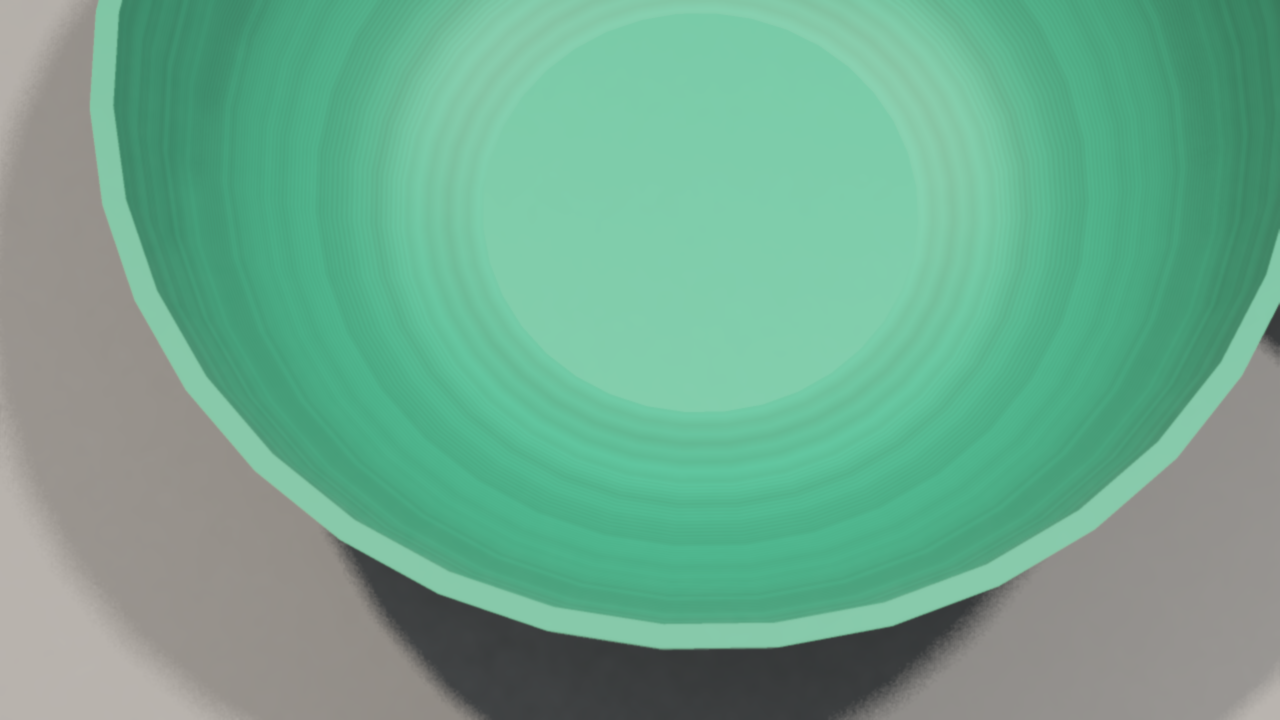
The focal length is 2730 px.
From where the picture was taken, pixel 353,455 is about 14 inches away.
Pixel 1053,634 is at a depth of 15 inches.
The image puts pixel 888,315 at a depth of 15 inches.
